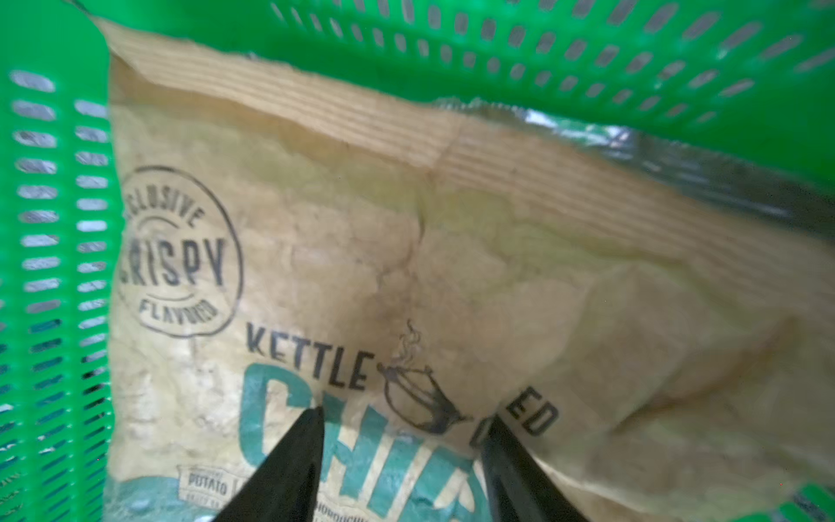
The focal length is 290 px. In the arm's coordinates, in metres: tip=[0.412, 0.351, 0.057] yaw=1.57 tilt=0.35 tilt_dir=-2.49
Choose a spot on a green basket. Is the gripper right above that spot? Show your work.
Green basket: pixel (62, 202)
Spot straight below the gripper: (403, 423)
Error right in the picture ≈ -0.099 m
Error up in the picture ≈ 0.066 m
Picture right, in the arm's axes = (cos(yaw), sin(yaw)) = (cos(1.57), sin(1.57)) = (0.001, 1.000)
Picture up, in the arm's axes = (-sin(yaw), cos(yaw)) = (-1.000, 0.001)
Move = error right * picture right + error up * picture up = -0.099 * (0.001, 1.000) + 0.066 * (-1.000, 0.001) = (-0.066, -0.099) m
New position = tip + move = (0.412, 0.351) + (-0.066, -0.099) = (0.346, 0.252) m
Distance to move = sqrt((-0.066)^2 + (-0.099)^2) = 0.119 m
Lined up (within 0.02 m)? 0.119 >= 0.02, so no
